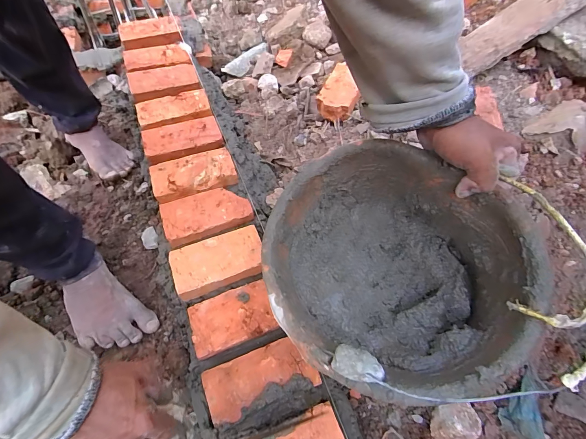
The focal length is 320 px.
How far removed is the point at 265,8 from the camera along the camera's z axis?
109.8cm

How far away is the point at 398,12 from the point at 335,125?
0.45m

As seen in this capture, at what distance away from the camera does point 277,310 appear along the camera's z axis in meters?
0.34

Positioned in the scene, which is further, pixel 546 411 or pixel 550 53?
pixel 550 53

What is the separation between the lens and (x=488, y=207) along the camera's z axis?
335 millimetres

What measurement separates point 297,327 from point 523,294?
214mm

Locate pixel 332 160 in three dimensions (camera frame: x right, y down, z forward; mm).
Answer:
(49, -74, 402)

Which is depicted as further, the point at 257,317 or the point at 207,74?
the point at 207,74

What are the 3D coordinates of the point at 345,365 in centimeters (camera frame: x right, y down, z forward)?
(4.6, 12.9, 28.4)

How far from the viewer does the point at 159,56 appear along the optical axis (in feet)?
2.62

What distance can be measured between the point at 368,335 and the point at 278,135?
0.54 metres

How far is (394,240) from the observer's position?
0.47 m

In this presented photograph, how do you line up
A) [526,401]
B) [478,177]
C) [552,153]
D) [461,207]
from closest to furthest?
[478,177], [461,207], [526,401], [552,153]

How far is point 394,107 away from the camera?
1.083 feet

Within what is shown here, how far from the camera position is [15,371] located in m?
0.25

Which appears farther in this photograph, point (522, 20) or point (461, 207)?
point (522, 20)

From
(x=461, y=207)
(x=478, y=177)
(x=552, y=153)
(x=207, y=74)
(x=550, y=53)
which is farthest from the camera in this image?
(x=207, y=74)

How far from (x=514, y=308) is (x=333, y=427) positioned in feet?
0.90

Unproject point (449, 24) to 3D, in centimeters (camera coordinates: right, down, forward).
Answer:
(13.2, -16.5, 27.2)

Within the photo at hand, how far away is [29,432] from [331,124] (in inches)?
25.99

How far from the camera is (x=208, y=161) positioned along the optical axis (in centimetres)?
63.3

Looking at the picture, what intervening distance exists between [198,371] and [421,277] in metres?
0.35

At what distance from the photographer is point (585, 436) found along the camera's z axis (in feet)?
1.47
